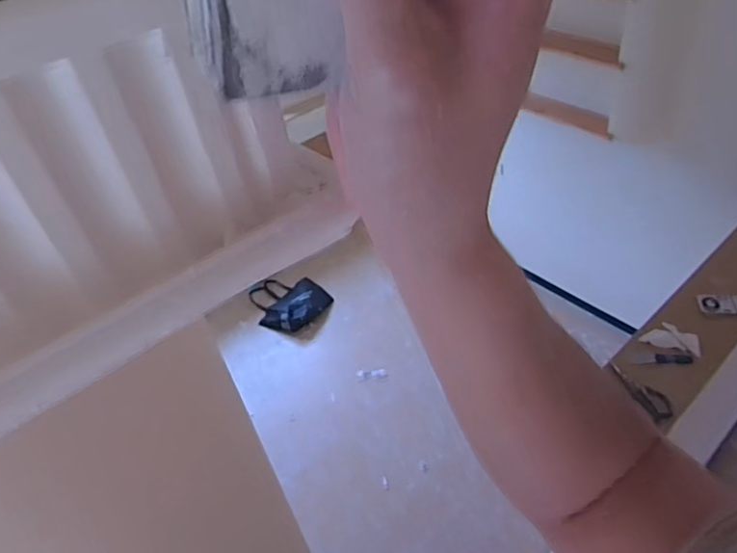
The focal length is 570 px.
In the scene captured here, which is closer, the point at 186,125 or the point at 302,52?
the point at 302,52

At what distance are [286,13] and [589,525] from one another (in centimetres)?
31.1

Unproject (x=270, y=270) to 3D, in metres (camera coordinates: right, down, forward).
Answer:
(-0.042, -0.003, 0.249)

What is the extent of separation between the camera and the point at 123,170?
0.666 feet

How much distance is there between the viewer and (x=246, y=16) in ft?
0.519

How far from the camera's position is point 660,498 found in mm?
304

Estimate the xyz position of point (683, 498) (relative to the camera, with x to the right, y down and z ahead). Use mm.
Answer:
(174, 123, 300)

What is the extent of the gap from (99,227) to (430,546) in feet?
8.617

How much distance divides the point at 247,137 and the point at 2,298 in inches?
3.92

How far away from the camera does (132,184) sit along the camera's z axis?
20.7cm

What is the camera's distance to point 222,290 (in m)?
0.234

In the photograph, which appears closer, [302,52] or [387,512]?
[302,52]

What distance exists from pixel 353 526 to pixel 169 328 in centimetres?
266.5

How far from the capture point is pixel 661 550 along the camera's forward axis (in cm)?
30.3

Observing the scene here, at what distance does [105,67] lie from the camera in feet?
0.607

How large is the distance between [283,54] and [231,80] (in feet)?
0.057

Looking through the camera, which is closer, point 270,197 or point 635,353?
point 270,197

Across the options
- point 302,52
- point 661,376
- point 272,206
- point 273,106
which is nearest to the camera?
point 302,52

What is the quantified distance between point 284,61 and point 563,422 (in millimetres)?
220

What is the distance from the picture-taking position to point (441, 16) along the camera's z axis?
160 mm

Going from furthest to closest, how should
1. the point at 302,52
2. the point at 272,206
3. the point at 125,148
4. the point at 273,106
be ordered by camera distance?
the point at 272,206, the point at 273,106, the point at 125,148, the point at 302,52

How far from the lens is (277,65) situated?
0.564 ft

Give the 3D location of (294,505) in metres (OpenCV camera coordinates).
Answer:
(-0.350, 1.094, 2.758)
